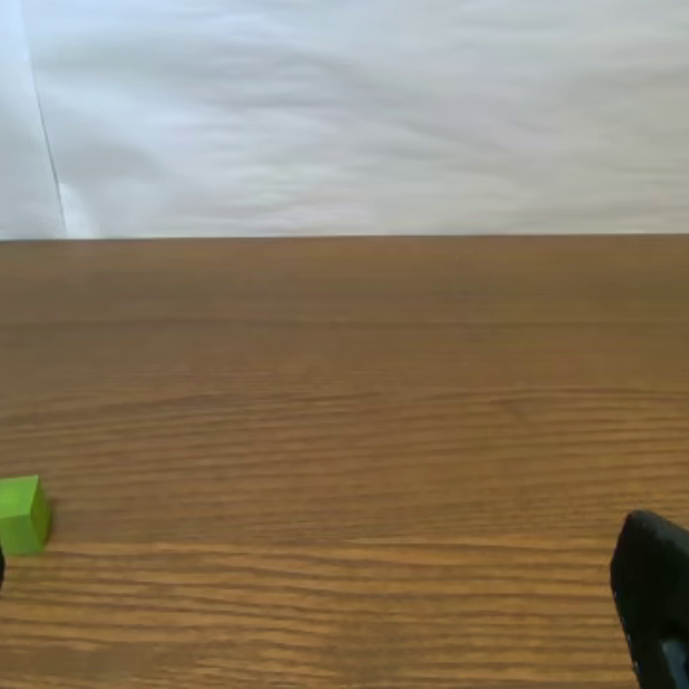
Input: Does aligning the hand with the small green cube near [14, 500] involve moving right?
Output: No.
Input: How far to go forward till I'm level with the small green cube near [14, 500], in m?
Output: 0.132
